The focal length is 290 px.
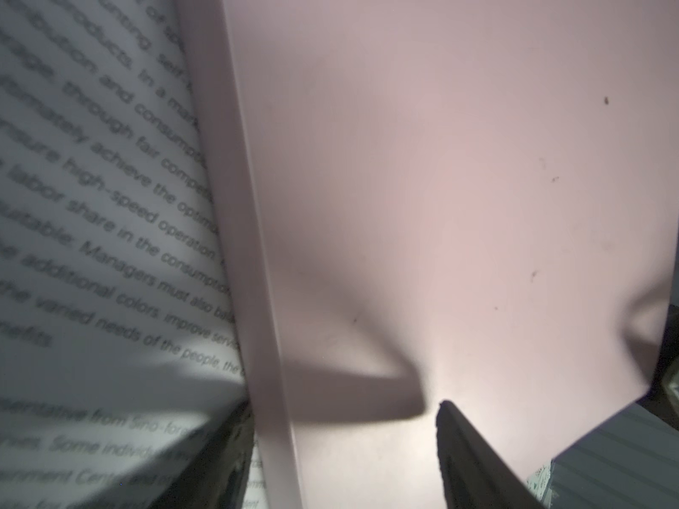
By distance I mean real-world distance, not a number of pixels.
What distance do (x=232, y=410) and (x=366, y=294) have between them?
0.189 ft

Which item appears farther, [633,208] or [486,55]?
[633,208]

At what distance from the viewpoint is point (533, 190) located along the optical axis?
0.105 metres

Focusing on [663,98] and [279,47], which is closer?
[279,47]

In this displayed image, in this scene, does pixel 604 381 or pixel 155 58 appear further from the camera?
pixel 604 381

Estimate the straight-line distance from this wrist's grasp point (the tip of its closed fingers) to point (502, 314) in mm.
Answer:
69

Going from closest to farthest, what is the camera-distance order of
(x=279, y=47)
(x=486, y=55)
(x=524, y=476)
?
(x=279, y=47)
(x=486, y=55)
(x=524, y=476)

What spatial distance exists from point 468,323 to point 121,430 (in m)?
0.107

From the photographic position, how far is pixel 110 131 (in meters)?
0.066

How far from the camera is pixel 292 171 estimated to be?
0.070m

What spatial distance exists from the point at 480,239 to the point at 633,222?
110mm

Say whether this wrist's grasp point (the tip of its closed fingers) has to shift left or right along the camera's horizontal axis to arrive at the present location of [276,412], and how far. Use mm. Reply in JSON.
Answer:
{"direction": "left", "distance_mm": 19}

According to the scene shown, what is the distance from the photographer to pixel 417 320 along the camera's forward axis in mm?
92

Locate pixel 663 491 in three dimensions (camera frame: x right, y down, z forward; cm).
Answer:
(62.1, 42.5, 53.5)

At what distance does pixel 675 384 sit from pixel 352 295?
171 mm

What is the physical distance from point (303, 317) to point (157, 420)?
0.159 feet

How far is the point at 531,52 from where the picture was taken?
9.6 cm

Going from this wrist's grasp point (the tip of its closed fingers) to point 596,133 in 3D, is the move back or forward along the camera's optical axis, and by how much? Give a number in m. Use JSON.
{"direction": "forward", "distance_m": 0.025}

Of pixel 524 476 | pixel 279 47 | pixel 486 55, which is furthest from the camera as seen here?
pixel 524 476

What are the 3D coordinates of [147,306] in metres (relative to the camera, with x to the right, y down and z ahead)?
(-0.050, 0.013, 0.075)

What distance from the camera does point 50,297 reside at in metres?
0.062

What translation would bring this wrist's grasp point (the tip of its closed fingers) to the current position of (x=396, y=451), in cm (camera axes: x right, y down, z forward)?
(1.9, 1.2, 0.3)

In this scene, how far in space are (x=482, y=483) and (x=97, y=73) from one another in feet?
0.397

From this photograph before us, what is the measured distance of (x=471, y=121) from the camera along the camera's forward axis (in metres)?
0.088

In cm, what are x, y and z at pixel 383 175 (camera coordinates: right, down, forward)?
(1.2, -2.0, 7.9)

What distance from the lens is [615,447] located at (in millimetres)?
577

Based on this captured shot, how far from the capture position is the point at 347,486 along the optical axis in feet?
0.298
